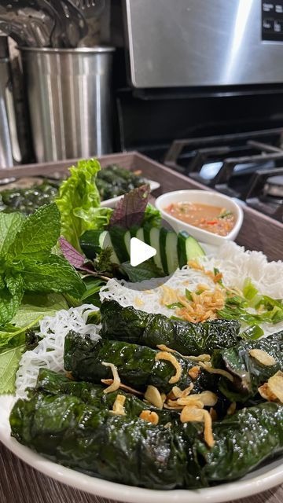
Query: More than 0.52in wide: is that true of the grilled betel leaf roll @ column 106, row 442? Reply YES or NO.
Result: YES.
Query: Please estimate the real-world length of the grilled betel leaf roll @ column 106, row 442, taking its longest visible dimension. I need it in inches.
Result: 3.6in.
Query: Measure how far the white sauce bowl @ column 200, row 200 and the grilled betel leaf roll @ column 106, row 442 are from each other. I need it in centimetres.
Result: 25.4cm.
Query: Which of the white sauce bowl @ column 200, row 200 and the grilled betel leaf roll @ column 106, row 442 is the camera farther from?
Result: The white sauce bowl.
